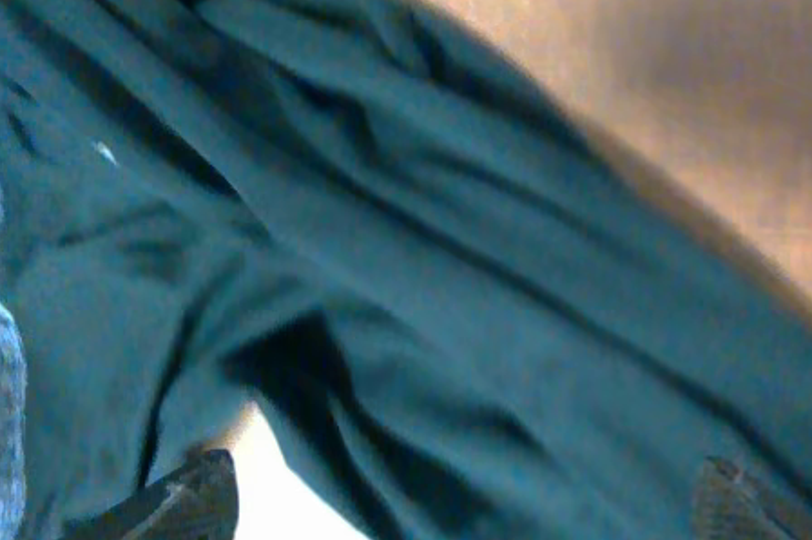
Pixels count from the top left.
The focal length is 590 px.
Input: Ignoring left-right and up-down, how far ahead of the fingers along the approach axis is the dark fabric at (x=328, y=234) in cm?
Output: ~15.3 cm
Input: Which way is the dark fabric at (x=328, y=234) from the fingertips, left or right, and how far in cm?
Output: 5.6 cm to the left
